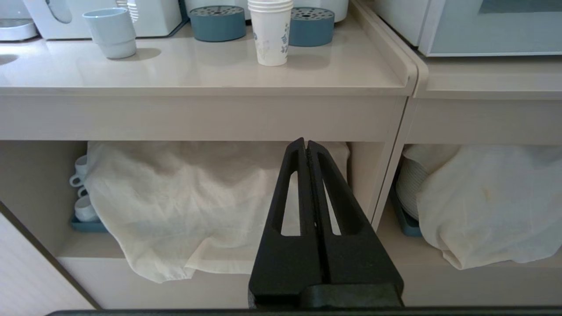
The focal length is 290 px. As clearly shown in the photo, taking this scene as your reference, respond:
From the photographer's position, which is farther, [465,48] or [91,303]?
[91,303]

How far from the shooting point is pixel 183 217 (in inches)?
29.60

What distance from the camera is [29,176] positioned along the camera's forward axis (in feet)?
2.247

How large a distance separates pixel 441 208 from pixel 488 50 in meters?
0.379

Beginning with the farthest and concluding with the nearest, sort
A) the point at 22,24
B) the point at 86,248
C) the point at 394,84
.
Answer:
the point at 86,248 > the point at 22,24 > the point at 394,84

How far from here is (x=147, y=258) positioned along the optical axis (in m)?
0.747

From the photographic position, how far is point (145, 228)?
29.82 inches

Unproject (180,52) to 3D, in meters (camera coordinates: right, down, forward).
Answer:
(-0.198, -0.209, 0.554)

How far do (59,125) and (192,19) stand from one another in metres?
0.328

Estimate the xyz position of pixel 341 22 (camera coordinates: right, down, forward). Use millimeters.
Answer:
(146, -339, 698)

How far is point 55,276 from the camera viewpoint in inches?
31.13

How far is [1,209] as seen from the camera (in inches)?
24.62

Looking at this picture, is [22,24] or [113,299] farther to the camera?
[113,299]

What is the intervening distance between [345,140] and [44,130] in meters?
0.530

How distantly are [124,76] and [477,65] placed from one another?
59.8 cm

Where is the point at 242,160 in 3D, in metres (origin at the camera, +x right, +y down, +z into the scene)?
(-0.102, 0.002, 0.736)

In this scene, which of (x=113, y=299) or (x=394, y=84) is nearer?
(x=394, y=84)

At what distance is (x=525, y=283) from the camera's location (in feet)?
2.546

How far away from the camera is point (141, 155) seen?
30.62 inches

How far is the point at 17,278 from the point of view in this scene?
80.6 cm

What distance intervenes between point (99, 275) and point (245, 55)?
749mm

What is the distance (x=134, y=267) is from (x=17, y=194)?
1.039 ft

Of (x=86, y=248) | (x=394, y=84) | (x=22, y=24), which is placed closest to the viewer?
(x=394, y=84)
